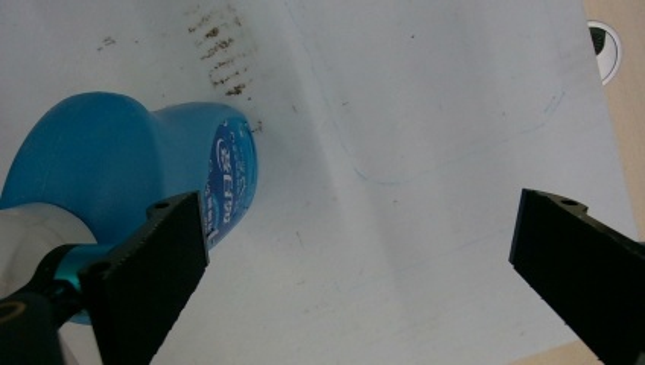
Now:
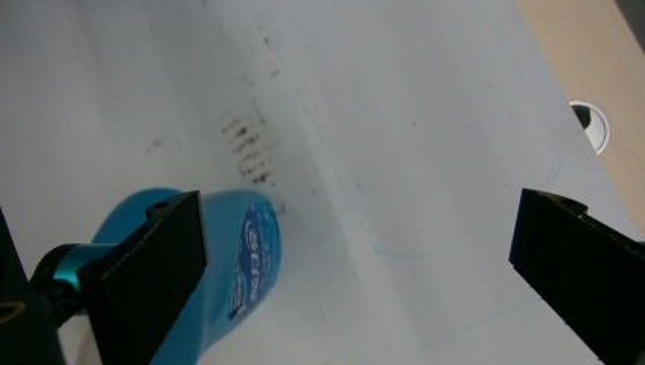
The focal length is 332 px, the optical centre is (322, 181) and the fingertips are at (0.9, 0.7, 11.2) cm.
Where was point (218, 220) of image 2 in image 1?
[184, 137]
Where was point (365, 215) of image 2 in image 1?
[350, 137]
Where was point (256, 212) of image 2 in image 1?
[229, 128]
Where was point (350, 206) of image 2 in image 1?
[334, 126]
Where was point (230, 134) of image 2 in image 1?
[198, 35]
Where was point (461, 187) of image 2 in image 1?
[455, 113]
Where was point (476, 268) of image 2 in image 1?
[460, 198]
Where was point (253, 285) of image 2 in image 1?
[226, 208]
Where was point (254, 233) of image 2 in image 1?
[227, 152]
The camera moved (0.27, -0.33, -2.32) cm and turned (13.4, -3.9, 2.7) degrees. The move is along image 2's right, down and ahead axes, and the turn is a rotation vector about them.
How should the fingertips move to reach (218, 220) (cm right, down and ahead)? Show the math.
Same point in image 1: (184, 137)
Lens distortion: small
With the camera's turn undone = (184, 137) rotated by (-13.4, 3.9, -2.7) degrees = (210, 221)
Parallax in x = 210 − 218 = -8 px, too small to triangulate
Estimated depth ≈ 18.6 cm
Right of the camera = (x − centre x) × depth ÷ focal length = (218 − 322) × 18.6 ÷ 332 = -5.8 cm
Down from the camera = (y − centre y) × depth ÷ focal length = (220 − 181) × 18.6 ÷ 332 = 2.2 cm
Offset = (right, down, depth) − fingertips = (-5.8, 2.2, 18.6) − (0.9, 0.7, 11.2) = (-6.7, 1.5, 7.4) cm
Would the fingertips close on that exact spot? no
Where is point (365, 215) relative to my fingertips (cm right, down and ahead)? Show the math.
Same point in image 1: (350, 137)
Lens distortion: small
With the camera's turn undone = (350, 137) rotated by (-13.4, 3.9, -2.7) degrees = (373, 213)
Parallax in x = 373 − 365 = 8 px, too small to triangulate
Estimated depth ≈ 28.6 cm
Right of the camera = (x − centre x) × depth ÷ focal length = (365 − 322) × 28.6 ÷ 332 = 3.7 cm
Down from the camera = (y − centre y) × depth ÷ focal length = (215 − 181) × 28.6 ÷ 332 = 2.9 cm
Offset = (right, down, depth) − fingertips = (3.7, 2.9, 28.6) − (0.9, 0.7, 11.2) = (2.8, 2.2, 17.4) cm
Would the fingertips close on that exact spot? no
